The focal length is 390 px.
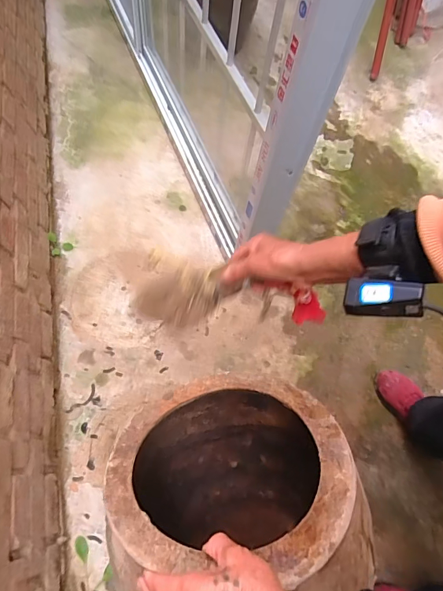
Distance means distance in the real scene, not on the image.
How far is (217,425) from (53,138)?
3.317 feet

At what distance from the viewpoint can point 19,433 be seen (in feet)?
2.30

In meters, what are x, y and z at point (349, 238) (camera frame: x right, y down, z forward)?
(0.129, -0.058, 0.384)

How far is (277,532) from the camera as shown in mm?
783

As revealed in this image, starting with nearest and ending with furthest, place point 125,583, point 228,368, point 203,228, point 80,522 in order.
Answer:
1. point 125,583
2. point 80,522
3. point 228,368
4. point 203,228

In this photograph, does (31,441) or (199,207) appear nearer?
(31,441)

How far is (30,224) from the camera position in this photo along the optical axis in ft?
3.06

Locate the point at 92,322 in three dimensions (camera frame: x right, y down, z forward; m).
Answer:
(-0.325, 0.069, 0.988)

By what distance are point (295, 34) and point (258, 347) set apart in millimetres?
702

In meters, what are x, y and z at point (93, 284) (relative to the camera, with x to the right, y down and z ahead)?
(-0.335, -0.029, 1.027)

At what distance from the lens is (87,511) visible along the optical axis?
32.39 inches

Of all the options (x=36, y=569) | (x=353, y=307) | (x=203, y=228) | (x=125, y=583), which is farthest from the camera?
(x=203, y=228)

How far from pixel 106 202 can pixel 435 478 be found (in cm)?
113.0

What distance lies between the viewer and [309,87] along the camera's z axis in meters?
0.57

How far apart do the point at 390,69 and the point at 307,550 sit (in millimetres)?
1647

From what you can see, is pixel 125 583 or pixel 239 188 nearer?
pixel 125 583

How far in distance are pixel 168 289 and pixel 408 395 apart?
2.256 feet

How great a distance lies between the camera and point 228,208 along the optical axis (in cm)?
108.9

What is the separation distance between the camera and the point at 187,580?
1.085 ft

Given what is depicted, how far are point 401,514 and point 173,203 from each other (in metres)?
1.01

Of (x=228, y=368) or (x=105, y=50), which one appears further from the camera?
(x=105, y=50)

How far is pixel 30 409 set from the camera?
2.480ft

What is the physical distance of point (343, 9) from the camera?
631 millimetres
